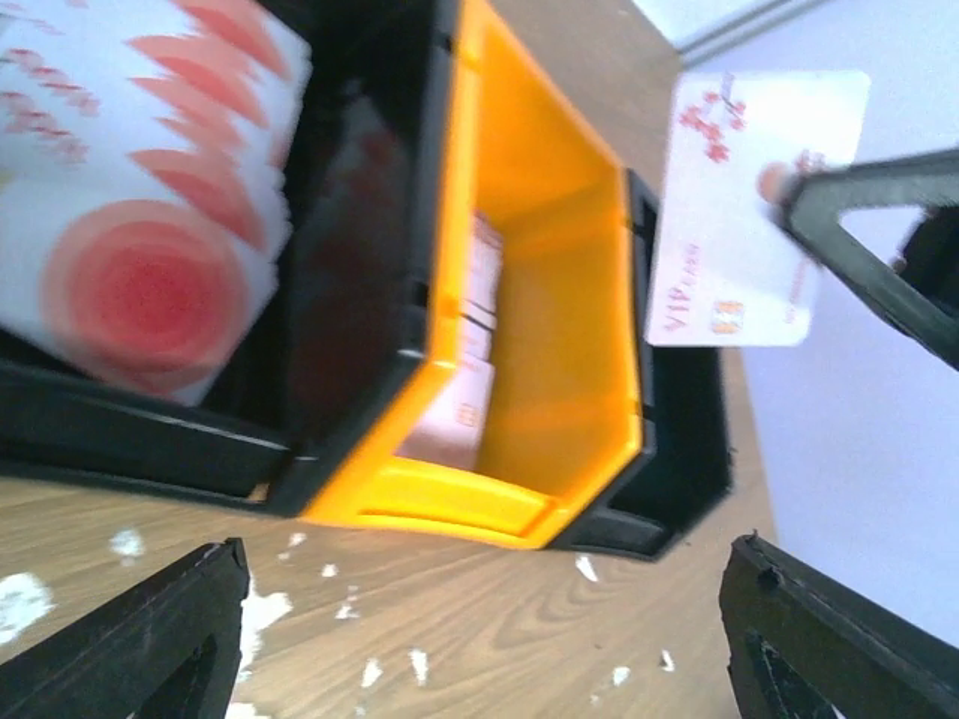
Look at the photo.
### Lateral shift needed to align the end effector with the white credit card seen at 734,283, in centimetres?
8.5cm right, approximately.

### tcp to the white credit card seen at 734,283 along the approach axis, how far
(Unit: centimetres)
That'd be 11.7cm.

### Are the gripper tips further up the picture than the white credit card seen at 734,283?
No.

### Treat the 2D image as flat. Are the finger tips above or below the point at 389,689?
The finger tips appear above the point at 389,689 in the 2D image.

